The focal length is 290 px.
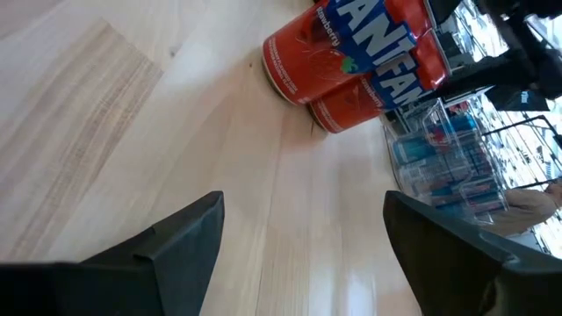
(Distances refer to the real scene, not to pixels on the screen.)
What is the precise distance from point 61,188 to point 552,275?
12.7 cm

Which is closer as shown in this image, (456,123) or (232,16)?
(232,16)

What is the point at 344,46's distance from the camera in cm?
20.3

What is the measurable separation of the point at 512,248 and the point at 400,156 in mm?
476

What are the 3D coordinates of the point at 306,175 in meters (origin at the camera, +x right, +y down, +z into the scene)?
(0.024, 0.015, 0.234)

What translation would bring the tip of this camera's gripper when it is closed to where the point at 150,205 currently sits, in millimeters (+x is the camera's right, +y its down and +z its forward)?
(-62, 1, 6)

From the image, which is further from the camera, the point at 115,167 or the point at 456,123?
the point at 456,123

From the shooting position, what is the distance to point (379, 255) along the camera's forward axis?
1.002 ft

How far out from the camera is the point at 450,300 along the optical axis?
0.248ft

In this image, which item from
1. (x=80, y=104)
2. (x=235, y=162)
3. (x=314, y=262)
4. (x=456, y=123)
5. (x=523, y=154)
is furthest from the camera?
(x=523, y=154)

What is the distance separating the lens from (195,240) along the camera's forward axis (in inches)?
3.07

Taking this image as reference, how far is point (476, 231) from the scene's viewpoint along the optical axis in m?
0.072

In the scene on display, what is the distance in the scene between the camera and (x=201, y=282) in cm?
8.4

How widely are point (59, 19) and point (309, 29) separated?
0.498 feet

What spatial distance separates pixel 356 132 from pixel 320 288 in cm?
25.0

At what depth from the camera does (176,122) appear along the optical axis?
141 mm

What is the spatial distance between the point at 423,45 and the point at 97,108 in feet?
0.751

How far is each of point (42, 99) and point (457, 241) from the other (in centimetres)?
13.4

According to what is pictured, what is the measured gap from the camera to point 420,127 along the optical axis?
524 mm

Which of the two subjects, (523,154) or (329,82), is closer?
(329,82)

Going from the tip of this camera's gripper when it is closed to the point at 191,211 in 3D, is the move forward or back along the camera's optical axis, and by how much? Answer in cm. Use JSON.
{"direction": "back", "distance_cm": 2.4}

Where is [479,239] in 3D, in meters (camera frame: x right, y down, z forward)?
(0.049, 0.019, 0.068)

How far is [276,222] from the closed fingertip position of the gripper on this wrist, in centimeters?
7.4

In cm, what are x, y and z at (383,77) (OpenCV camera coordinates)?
(9.0, -6.8, 24.2)

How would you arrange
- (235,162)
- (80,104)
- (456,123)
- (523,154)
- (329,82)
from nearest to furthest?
(80,104) → (235,162) → (329,82) → (456,123) → (523,154)

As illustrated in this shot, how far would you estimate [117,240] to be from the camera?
101mm

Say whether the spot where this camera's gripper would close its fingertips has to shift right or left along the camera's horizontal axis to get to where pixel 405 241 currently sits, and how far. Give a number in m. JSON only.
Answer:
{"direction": "right", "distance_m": 0.033}
